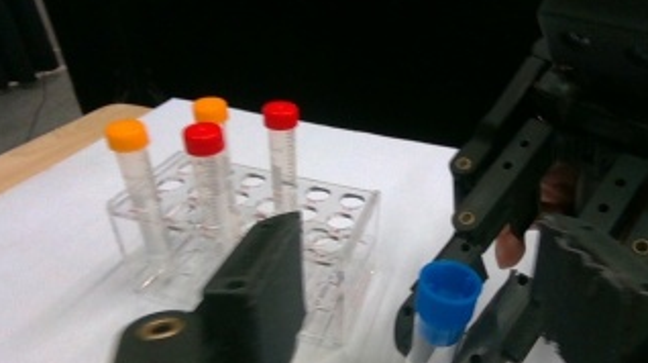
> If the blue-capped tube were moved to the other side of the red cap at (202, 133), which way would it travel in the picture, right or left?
Left
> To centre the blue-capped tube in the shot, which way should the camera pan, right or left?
Right
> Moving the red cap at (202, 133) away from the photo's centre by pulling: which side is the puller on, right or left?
Left
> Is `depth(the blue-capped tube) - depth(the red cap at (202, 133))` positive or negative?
Negative
